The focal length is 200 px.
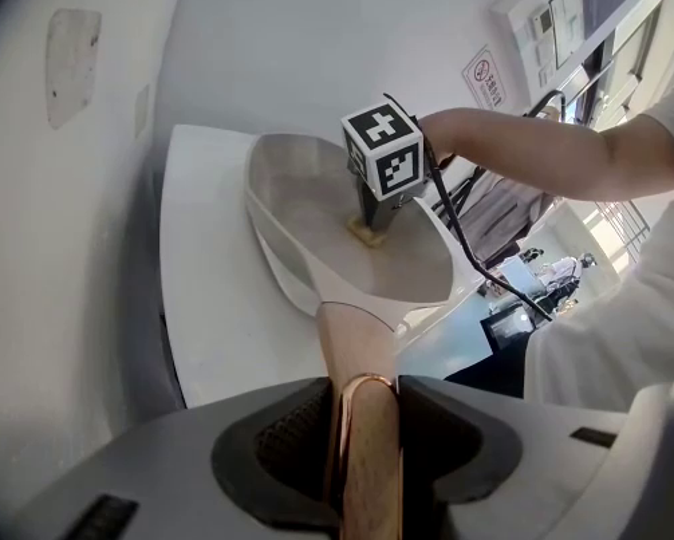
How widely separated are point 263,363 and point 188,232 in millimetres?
143

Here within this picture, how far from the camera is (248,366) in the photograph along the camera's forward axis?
0.15 m

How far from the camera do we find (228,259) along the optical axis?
0.618 feet

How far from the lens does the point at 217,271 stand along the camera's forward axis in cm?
17.6

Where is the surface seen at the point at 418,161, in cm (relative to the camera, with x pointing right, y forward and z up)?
(8.8, 19.8, 12.3)

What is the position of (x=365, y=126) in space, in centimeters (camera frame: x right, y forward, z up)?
(2.6, 18.8, 15.3)

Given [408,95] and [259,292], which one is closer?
[259,292]

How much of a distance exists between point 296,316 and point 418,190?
0.22 metres

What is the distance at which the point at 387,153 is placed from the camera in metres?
0.18

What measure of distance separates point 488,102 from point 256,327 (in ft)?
2.80

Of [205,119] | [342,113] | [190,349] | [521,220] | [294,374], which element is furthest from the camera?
[521,220]

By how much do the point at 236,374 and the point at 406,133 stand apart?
0.27m

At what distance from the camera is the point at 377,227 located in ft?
1.10

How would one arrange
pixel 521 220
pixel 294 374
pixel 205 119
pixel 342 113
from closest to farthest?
pixel 294 374 < pixel 205 119 < pixel 342 113 < pixel 521 220

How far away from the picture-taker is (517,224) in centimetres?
73.8

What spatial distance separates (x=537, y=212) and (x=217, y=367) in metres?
1.21

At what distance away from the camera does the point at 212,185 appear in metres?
0.22

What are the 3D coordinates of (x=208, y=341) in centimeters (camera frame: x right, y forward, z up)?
(-10.1, 14.1, -5.4)

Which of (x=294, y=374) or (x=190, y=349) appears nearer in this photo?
(x=190, y=349)

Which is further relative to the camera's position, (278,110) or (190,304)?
(278,110)

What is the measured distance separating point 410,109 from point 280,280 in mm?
529

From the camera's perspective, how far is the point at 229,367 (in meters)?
0.14

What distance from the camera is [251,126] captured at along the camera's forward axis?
333mm
